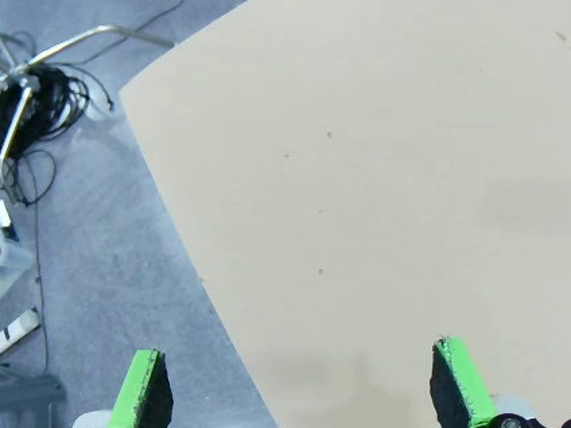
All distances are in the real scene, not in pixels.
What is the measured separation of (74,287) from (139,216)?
12.88 inches

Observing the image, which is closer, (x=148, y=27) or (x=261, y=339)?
(x=261, y=339)

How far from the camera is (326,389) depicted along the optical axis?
310 mm

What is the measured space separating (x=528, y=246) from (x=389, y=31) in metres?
0.188

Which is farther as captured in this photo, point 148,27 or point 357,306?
point 148,27

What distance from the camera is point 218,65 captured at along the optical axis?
1.258ft

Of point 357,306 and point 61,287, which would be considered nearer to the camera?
point 357,306

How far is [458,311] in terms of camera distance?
0.971 ft

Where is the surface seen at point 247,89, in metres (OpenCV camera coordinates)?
(-0.030, -0.097, 0.371)

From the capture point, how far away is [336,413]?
0.304m

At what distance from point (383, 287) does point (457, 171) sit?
0.304ft

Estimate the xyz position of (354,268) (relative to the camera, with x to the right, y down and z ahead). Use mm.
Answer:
(46, 36, 321)

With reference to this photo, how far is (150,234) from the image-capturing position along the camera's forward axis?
1.422m

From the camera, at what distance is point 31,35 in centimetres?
177.4

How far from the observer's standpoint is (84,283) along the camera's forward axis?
1.457 m

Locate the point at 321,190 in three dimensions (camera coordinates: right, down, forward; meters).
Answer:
(0.025, -0.016, 0.338)

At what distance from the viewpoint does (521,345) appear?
0.279 metres

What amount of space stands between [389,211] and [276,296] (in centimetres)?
9.6

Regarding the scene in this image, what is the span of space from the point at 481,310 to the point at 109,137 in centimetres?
147.0

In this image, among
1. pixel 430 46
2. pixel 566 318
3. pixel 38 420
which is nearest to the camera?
pixel 566 318

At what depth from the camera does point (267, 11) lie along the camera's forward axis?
15.04 inches

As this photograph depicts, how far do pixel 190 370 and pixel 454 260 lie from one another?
114.2 cm

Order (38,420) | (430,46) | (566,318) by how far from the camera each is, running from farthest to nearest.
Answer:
(38,420), (430,46), (566,318)
